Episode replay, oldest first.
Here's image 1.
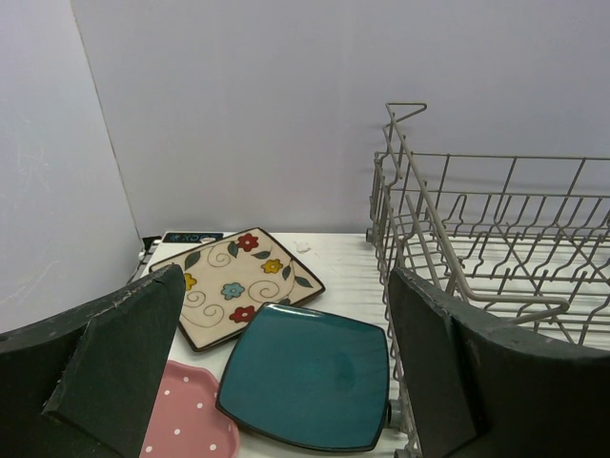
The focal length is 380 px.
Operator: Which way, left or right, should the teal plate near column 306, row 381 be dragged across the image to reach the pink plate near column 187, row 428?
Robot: Left.
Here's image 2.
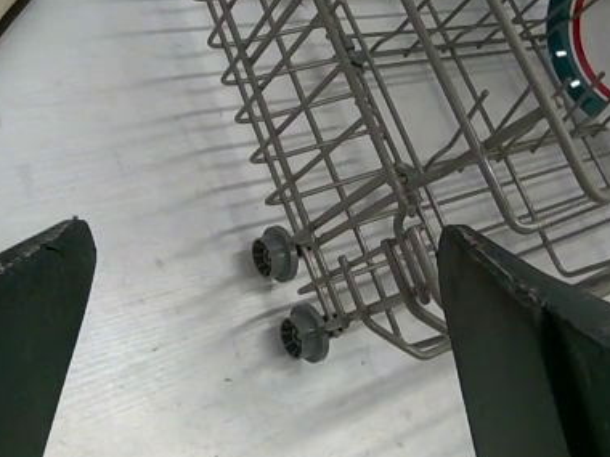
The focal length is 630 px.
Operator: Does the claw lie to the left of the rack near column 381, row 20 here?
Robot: Yes.
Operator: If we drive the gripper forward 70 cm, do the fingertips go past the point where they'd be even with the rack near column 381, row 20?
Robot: Yes.
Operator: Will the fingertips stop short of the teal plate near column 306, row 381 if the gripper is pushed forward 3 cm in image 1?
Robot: Yes.
